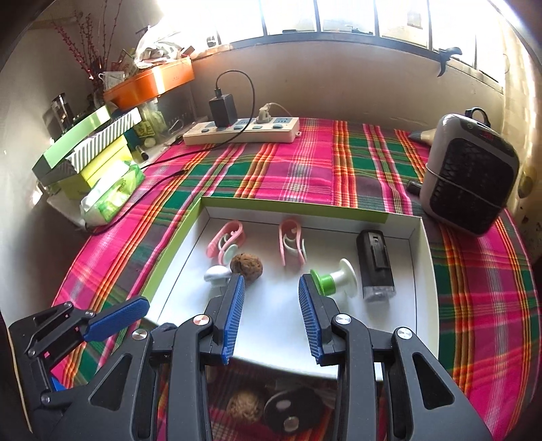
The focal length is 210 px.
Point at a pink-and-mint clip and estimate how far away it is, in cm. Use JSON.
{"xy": [290, 241], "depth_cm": 19.6}
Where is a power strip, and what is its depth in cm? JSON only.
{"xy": [279, 129], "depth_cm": 34.8}
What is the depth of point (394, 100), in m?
0.371
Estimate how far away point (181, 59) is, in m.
0.381
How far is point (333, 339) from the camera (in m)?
0.071
